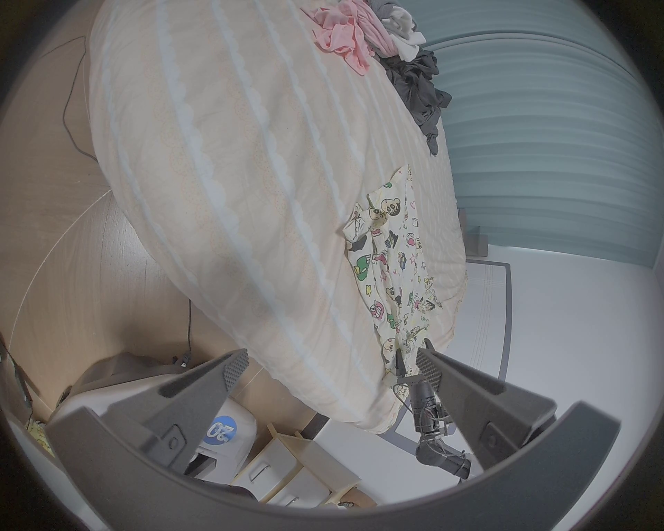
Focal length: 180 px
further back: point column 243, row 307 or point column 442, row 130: Point column 442, row 130.
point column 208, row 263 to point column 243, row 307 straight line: 6.2 cm.
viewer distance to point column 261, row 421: 65.6 cm.
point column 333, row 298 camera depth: 26.6 cm.
